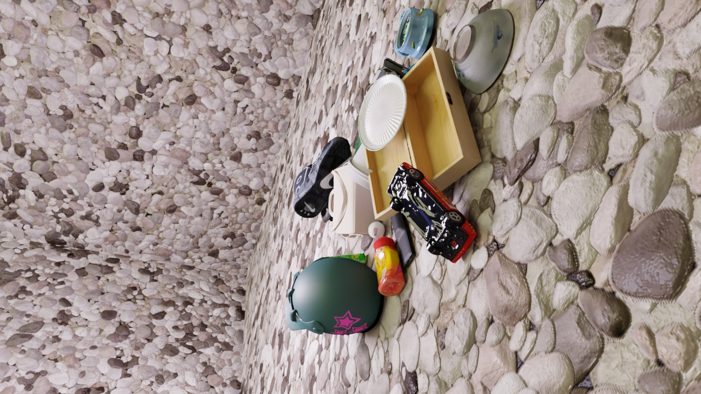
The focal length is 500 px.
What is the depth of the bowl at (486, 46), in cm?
88.1
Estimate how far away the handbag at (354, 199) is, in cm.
130.5
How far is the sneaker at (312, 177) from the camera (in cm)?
143.3
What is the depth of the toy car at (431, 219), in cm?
86.2
